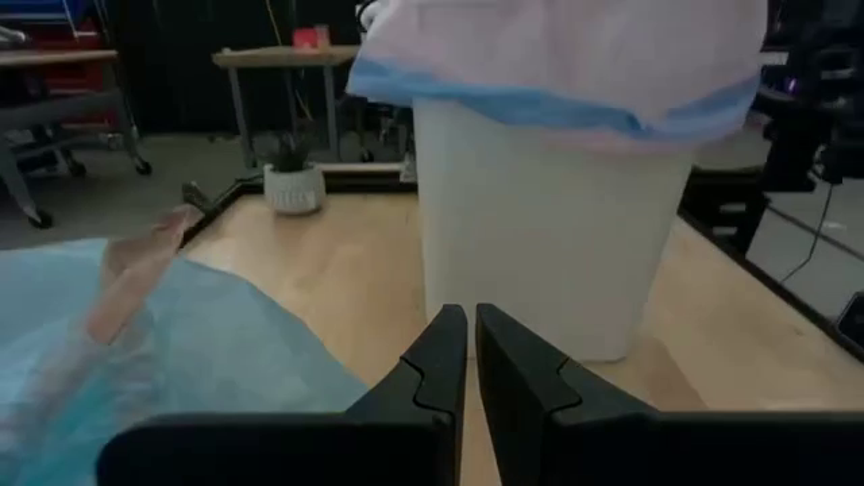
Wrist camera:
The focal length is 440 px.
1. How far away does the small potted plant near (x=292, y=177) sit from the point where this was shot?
66.7 centimeters
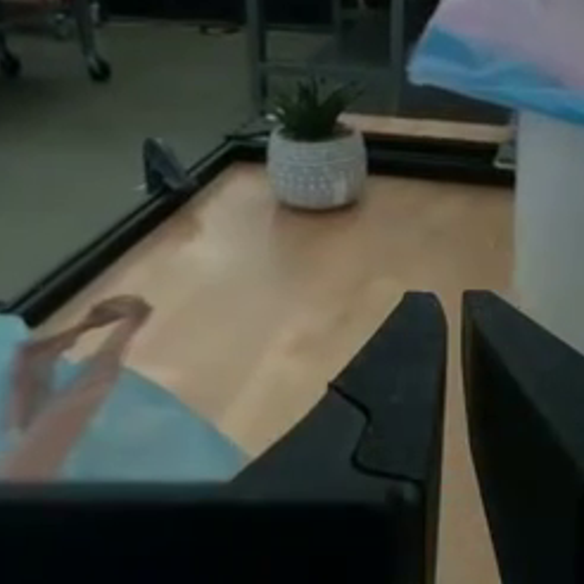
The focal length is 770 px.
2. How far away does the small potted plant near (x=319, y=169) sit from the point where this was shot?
71.3 centimeters
